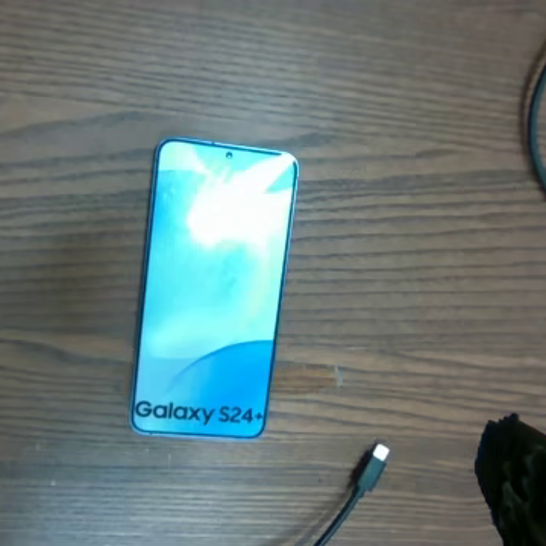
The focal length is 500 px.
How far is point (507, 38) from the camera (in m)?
0.279
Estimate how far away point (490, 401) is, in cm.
30.3
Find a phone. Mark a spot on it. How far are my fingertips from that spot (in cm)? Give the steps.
Where the fingertips would meet: pixel (217, 448), depth ≈ 9.5 cm
Phone: pixel (223, 188), depth ≈ 25.7 cm
Forward = object depth − fingertip depth = 25.7 − 9.5 = 16.2 cm
Right of the fingertips ≈ 0.1 cm
Down from the fingertips ≈ -7.8 cm
Straight-line distance = √(forward² + right² + down²) = √(16.2² + 0.1² + (-7.8)²) = 18.0 cm
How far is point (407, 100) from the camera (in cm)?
27.5
